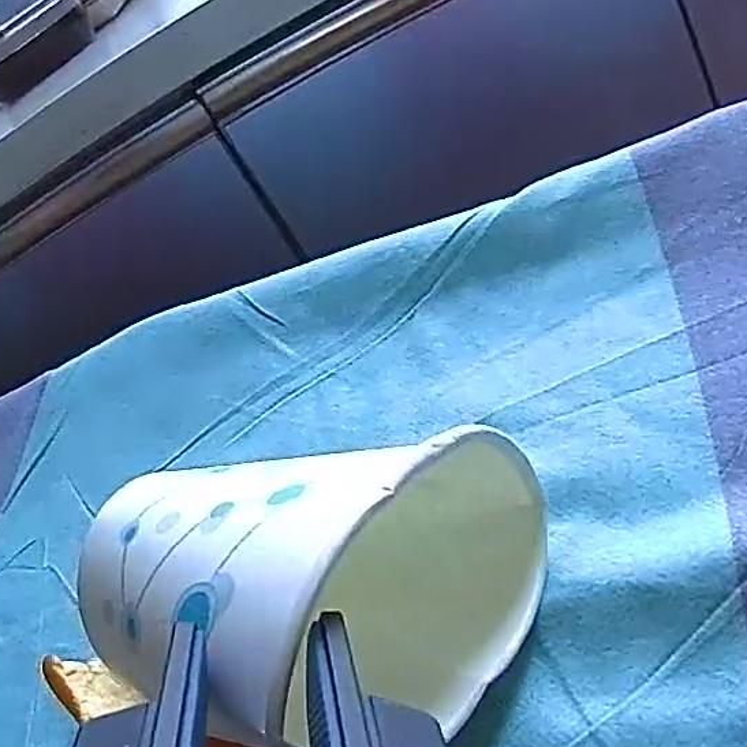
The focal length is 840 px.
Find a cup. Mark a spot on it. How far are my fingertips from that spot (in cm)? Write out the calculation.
Where the fingertips would meet: at (256, 674), depth ≈ 12.9 cm
Cup: at (429, 602), depth ≈ 16.0 cm
Forward = object depth - fingertip depth = 16.0 - 12.9 = 3.1 cm
Right of the fingertips ≈ 3.4 cm
Down from the fingertips ≈ -0.5 cm
Distance = √(forward² + right² + down²) = √(3.1² + 3.4² + (-0.5)²) = 4.6 cm
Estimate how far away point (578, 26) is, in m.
0.48
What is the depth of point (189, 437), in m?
0.28
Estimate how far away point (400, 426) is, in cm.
22.7
